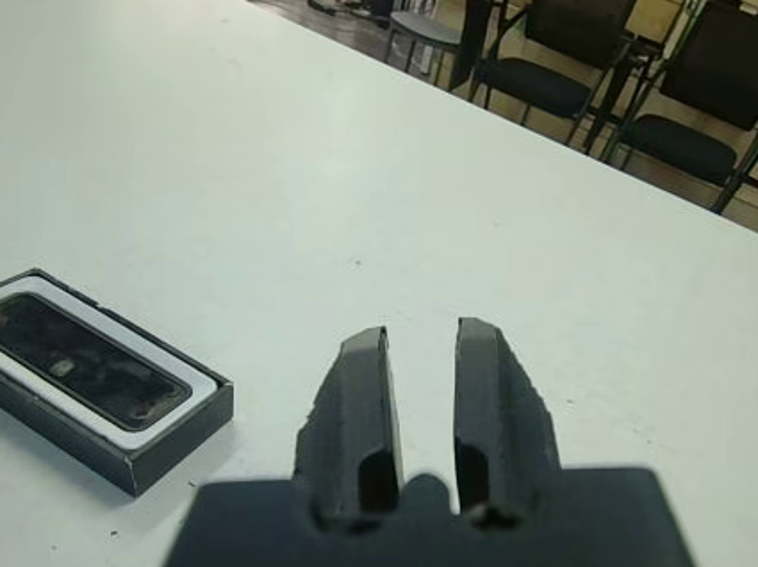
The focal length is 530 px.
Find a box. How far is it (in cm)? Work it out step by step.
Position in the image: (118, 434)
Edge pixels: (35, 430), (113, 313)
Apparent size = √((113 − 35)² + (430 − 313)²) = 141 px
True size ≈ 5.2 cm
Distance = focal length × true size / apparent size = 530 × 5.2 / 141 = 19.5 cm
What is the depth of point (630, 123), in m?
2.24
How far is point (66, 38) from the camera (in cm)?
47.2
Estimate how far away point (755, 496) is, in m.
0.27
